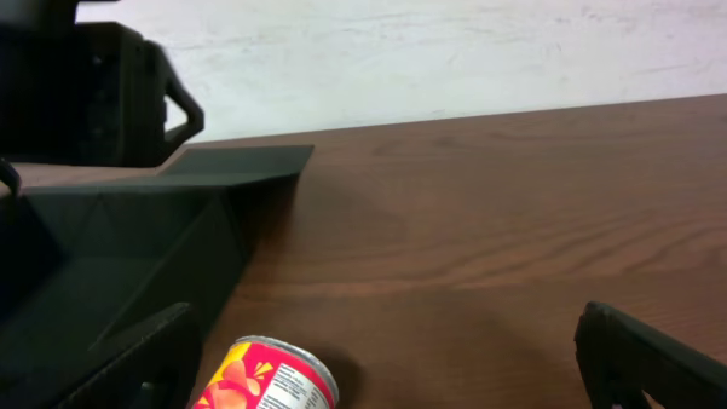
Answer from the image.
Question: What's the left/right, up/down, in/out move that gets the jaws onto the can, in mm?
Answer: The end effector reaches the can with its fingertips after moving 54 mm to the left, 91 mm down and 63 mm forward.

